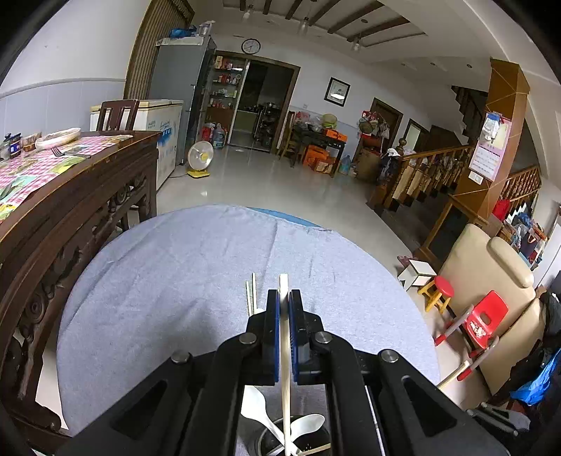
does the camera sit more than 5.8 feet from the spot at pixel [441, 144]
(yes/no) Yes
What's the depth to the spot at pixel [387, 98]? 12.2 feet
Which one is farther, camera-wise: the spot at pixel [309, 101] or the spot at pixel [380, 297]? The spot at pixel [309, 101]
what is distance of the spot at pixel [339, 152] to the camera 12.4 feet
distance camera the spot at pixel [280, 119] 13.0 feet
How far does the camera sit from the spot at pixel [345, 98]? 12.2 feet
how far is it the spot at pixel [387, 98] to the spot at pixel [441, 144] 5.8 feet
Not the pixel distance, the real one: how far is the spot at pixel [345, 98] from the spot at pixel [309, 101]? 2.7 feet
